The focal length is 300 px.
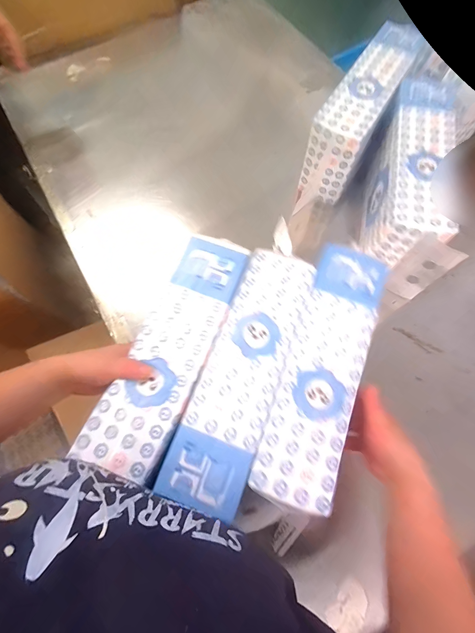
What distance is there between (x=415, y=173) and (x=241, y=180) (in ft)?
2.634

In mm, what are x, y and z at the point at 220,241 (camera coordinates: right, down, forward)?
(-24, -104, 412)

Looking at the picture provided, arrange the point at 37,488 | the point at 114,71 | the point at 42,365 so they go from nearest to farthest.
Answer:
the point at 37,488, the point at 42,365, the point at 114,71

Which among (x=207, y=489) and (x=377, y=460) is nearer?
(x=207, y=489)

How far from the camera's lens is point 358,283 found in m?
0.391

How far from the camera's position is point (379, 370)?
52.5 cm

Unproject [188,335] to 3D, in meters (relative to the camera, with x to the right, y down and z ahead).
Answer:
(-0.060, 0.023, 0.368)

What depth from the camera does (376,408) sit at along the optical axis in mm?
347

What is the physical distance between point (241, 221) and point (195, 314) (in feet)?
3.078

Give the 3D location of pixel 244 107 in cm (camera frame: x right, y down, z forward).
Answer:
(2.5, -70.5, 100.6)

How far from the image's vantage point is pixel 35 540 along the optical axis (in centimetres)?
18.8

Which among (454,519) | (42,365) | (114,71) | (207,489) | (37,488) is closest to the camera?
(37,488)

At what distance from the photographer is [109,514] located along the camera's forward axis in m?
0.217

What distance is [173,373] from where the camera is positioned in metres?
0.348

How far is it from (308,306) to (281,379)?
0.333ft

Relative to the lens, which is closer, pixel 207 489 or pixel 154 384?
pixel 207 489

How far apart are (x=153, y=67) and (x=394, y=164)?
86.3 cm

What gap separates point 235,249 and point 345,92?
0.360 metres

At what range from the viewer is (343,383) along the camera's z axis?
34.7cm

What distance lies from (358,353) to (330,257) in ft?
0.439

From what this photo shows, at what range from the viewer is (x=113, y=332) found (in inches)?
21.12

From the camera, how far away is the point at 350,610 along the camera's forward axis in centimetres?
39.7

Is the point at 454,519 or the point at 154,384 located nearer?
the point at 154,384
